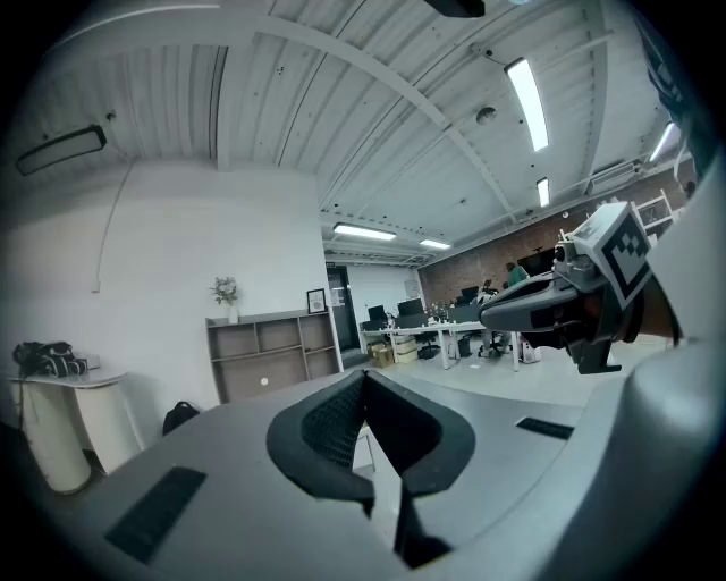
Question: Which is at a greater distance from the camera, the surface at (289, 247) or the surface at (393, 210)?
Answer: From the camera's viewpoint, the farther of the surface at (289, 247) and the surface at (393, 210) is the surface at (393, 210).

Question: Estimate the camera's range to the surface at (254, 299).
Answer: In camera coordinates, the surface at (254, 299) has a depth of 1.19m.

Question: am i right that the surface at (500, 200) is further from camera than the surface at (406, 166)
True or false?
Answer: True.

Question: Does the surface at (414, 187) appear deeper in the image than the surface at (513, 253)? True or false?
Answer: False.

